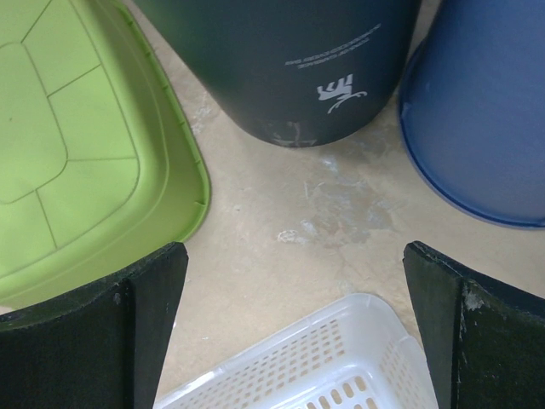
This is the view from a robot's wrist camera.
Which one is farther, camera-wise: point (404, 36) or point (303, 21)?
Answer: Between point (303, 21) and point (404, 36), the one that lies farther from the camera is point (404, 36).
Based on this photo, what's the distance between point (458, 95) and point (310, 280)? Give it in centimetres.
Answer: A straight line from point (458, 95) to point (310, 280) would be 21.6 cm long.
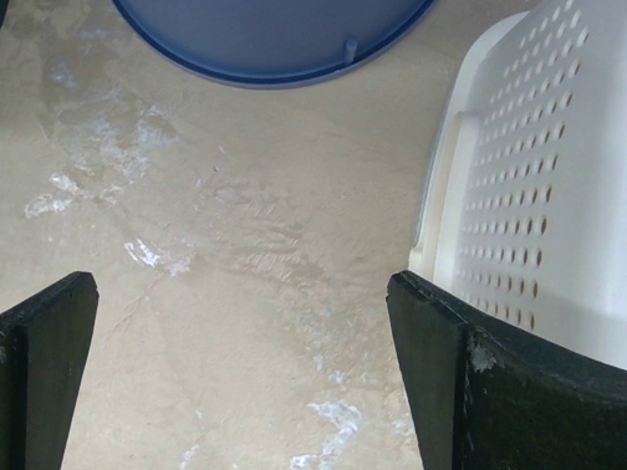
Which one is farther, camera-wise: point (290, 225) or point (580, 311)?
Answer: Between point (580, 311) and point (290, 225), the one that lies farther from the camera is point (290, 225).
Based on this photo, what's the distance between point (565, 203) and point (580, 311)? Give it in centimetres.
Answer: A straight line from point (565, 203) to point (580, 311) would be 3.4 cm long.
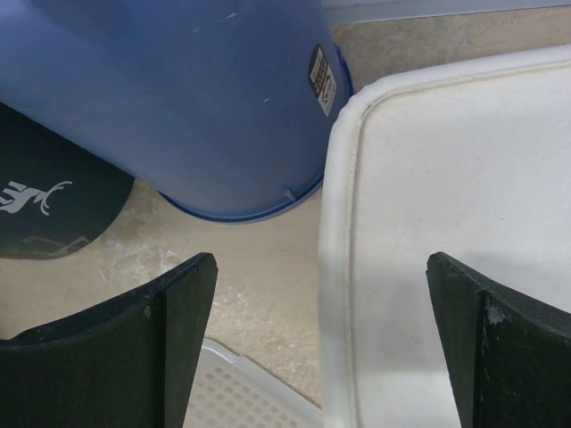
Which one is farther, camera-wise: point (319, 82) or point (409, 263)?
Answer: Between point (409, 263) and point (319, 82), the one that lies farther from the camera is point (319, 82).
Based on this photo, what's the distance between point (564, 26) and point (319, 82)? Give it in centimetres.
Answer: A straight line from point (564, 26) to point (319, 82) would be 26.4 cm long.
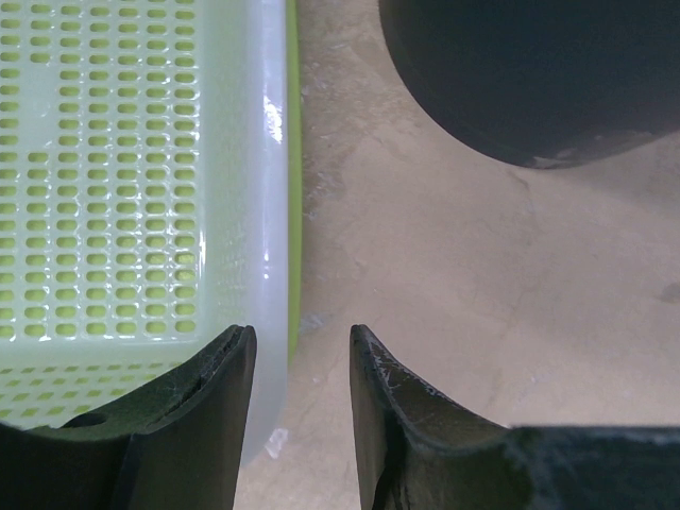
Based on this photo, what's the distance between point (598, 255) and point (679, 176)? Give it in centimetres.
Answer: A straight line from point (598, 255) to point (679, 176) would be 8.3 cm long.
